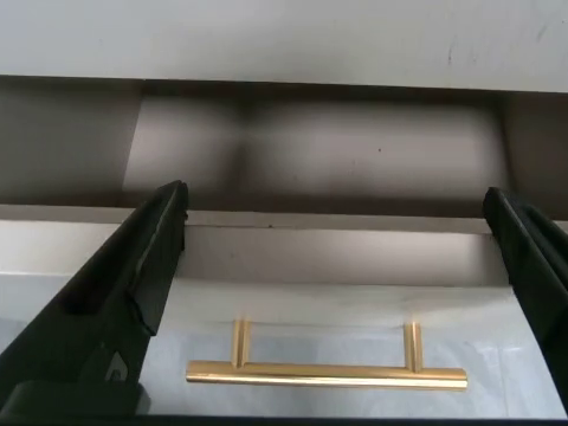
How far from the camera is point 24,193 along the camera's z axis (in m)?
0.20

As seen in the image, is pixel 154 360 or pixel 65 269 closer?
pixel 65 269

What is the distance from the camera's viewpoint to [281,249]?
0.14 metres

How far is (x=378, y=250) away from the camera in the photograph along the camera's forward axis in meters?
0.14

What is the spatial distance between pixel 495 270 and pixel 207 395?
55.0 centimetres

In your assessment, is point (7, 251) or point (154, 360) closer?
point (7, 251)

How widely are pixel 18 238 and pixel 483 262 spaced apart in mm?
166

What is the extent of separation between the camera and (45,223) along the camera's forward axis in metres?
0.14

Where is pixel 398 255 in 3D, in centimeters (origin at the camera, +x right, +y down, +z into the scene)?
(4.1, 1.5, 13.8)

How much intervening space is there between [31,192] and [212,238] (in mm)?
121

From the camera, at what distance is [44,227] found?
143 mm

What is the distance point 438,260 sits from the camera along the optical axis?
137 millimetres

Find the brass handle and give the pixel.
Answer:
(329, 378)

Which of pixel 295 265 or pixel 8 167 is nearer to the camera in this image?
pixel 295 265

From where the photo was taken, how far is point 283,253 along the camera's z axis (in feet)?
0.46

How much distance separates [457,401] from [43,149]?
59.7 cm

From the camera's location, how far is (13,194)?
193mm

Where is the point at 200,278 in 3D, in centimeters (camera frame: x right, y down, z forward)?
(-3.0, 2.4, 14.2)
